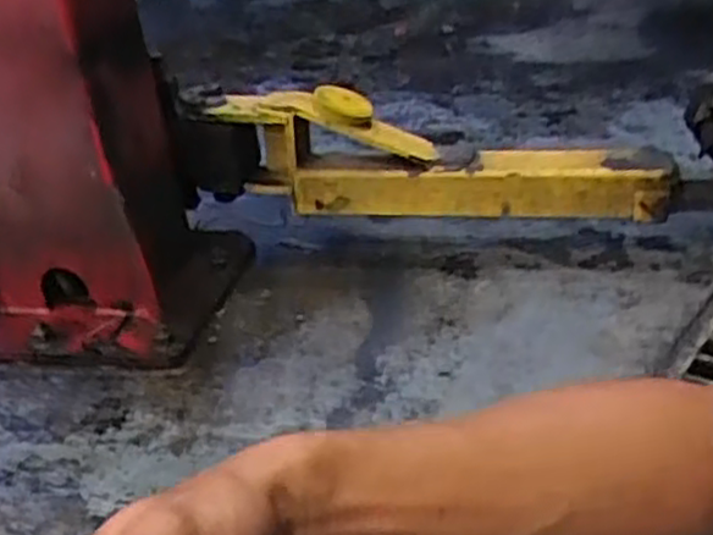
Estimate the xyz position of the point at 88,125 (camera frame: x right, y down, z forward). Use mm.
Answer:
(-350, -186, 1196)

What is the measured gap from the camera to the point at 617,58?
2.565 meters

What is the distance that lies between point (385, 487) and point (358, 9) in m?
2.581

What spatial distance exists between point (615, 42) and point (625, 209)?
1491mm

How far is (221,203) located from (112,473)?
586 mm

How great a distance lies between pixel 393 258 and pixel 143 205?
1.386ft

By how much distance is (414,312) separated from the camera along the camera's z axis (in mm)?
1369

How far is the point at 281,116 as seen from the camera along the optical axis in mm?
1388

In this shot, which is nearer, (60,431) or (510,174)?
(60,431)

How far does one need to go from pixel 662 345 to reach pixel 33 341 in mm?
889

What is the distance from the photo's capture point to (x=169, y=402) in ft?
3.940

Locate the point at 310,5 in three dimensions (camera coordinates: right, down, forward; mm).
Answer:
(-140, -802, 2800)

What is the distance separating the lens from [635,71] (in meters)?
2.450

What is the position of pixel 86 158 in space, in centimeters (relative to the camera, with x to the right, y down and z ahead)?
(-36.3, -14.6, 122.8)

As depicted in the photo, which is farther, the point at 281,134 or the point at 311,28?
the point at 311,28

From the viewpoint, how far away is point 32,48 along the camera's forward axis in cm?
109.2

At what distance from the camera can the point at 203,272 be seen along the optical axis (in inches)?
55.68

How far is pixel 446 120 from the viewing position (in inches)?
85.45

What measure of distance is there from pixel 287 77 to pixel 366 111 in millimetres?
1135

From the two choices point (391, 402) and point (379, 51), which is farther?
point (379, 51)

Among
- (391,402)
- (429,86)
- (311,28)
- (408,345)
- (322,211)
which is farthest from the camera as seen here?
(311,28)

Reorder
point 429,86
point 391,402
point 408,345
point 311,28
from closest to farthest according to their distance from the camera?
1. point 391,402
2. point 408,345
3. point 429,86
4. point 311,28

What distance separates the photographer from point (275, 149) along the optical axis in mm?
1427
